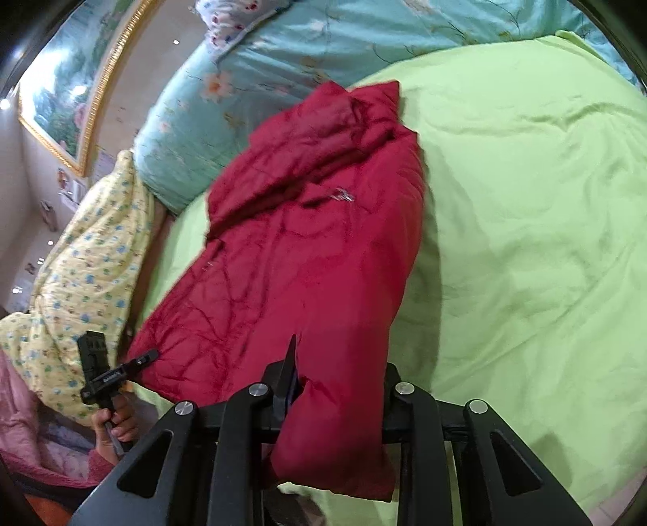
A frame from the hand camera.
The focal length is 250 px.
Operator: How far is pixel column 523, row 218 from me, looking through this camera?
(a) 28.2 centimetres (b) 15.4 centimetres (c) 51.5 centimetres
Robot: b
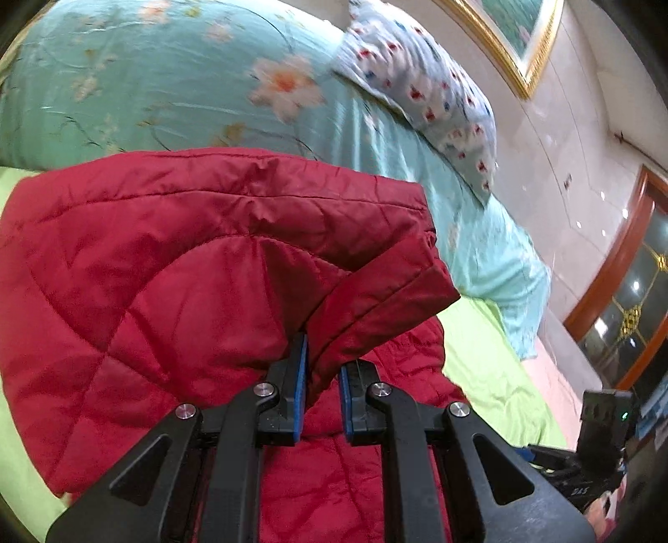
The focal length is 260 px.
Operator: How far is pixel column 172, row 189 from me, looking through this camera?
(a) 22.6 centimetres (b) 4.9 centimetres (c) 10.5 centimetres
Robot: c
